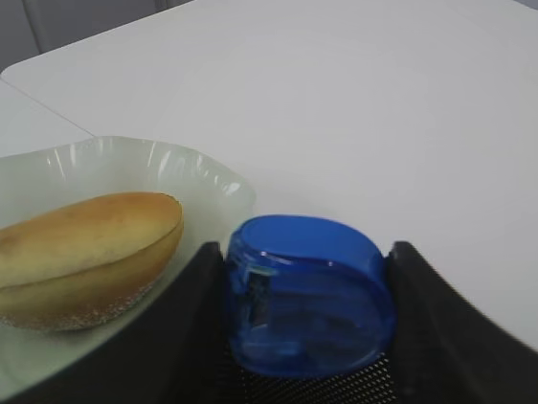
camera-nearest of the blue pencil sharpener at pixel column 311, row 313 and the bread at pixel column 81, row 260:
The blue pencil sharpener.
the blue pencil sharpener at pixel column 311, row 313 - width:
3.6 centimetres.
